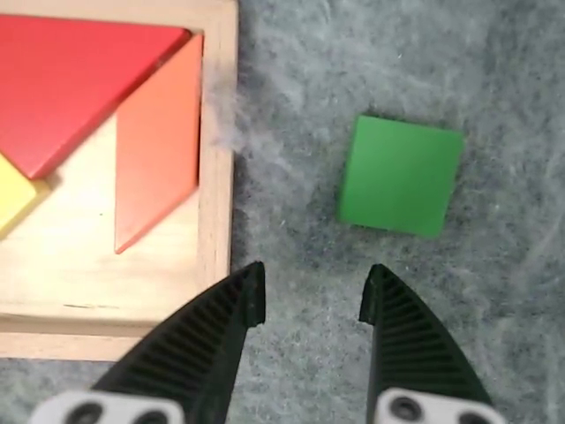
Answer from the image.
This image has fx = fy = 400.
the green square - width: 0.038 metres
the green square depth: 0.139 metres
